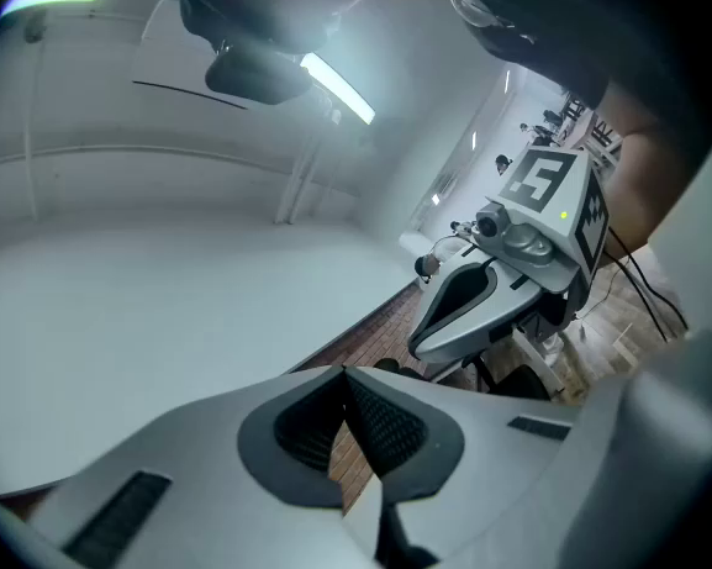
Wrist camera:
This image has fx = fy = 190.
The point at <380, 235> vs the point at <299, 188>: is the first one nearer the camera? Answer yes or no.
No

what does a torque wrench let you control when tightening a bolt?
How much torque is applied

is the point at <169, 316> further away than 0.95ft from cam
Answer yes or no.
Yes

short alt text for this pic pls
Wrist view of a gripper with another gripper nearby

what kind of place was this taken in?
It's an indoor room with pale walls and fluorescent-style lights.

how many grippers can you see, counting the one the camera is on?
There are two grippers in view.

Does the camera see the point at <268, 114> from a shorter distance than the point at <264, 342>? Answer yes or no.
No

